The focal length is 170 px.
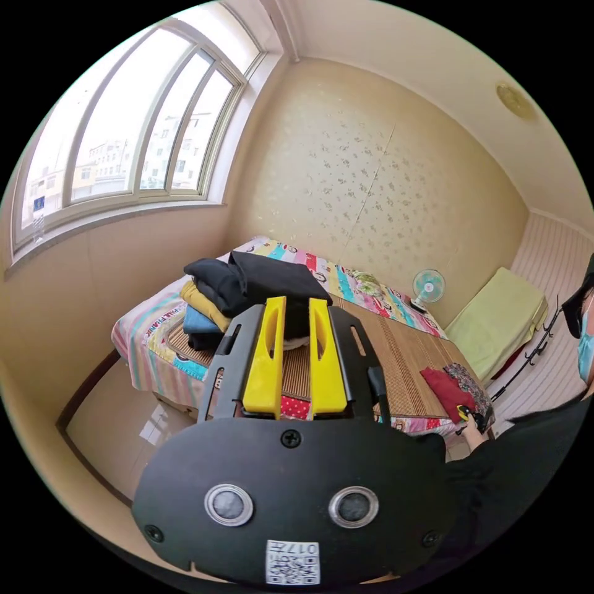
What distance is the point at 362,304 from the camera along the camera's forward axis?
1.361 meters

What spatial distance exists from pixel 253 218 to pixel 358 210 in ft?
4.004

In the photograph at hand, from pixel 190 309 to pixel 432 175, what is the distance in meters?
2.578

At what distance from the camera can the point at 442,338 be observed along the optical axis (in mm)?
1365

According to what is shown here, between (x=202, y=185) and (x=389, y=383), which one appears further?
(x=202, y=185)

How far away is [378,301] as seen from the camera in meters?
1.555

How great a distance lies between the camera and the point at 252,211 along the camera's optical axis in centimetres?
186.7

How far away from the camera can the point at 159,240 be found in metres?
1.040

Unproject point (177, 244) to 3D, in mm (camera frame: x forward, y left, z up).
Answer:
(1260, 1061, 510)

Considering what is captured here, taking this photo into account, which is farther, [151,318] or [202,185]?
[202,185]

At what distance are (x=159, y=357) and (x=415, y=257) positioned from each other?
2452 mm

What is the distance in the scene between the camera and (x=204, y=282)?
23.52 inches

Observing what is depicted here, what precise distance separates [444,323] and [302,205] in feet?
8.549

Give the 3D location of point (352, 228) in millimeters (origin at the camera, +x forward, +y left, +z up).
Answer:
(1813, -608, 840)

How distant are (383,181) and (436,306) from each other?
1785 mm

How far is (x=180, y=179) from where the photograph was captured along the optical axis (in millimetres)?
1136

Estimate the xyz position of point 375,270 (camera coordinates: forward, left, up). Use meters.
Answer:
(1.979, -0.923, 0.393)

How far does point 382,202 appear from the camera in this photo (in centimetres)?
162.4

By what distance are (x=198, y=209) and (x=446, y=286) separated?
3.062 meters

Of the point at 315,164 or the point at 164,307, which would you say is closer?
the point at 164,307

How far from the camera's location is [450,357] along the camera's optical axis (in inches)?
43.37
